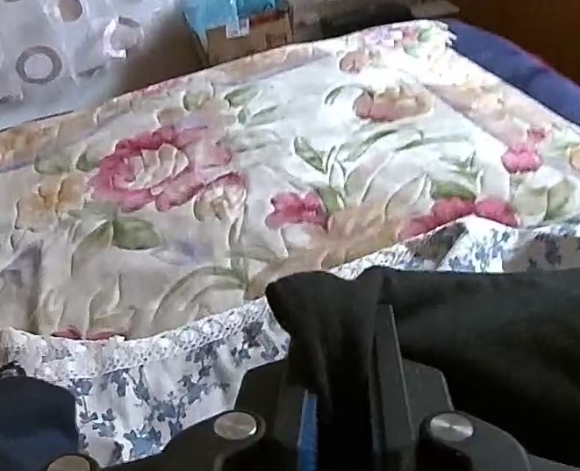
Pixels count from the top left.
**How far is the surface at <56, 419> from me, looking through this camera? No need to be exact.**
The surface at <56, 419> sits about 18 cm away.

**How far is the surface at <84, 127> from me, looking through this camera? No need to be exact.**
The surface at <84, 127> sits about 110 cm away.

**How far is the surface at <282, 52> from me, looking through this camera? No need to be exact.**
The surface at <282, 52> sits about 124 cm away.

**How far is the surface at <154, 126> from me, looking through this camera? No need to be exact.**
The surface at <154, 126> sits about 106 cm away.

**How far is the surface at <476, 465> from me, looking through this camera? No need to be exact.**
The surface at <476, 465> sits about 7 cm away.

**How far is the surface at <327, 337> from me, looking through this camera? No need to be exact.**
The surface at <327, 337> sits about 11 cm away.

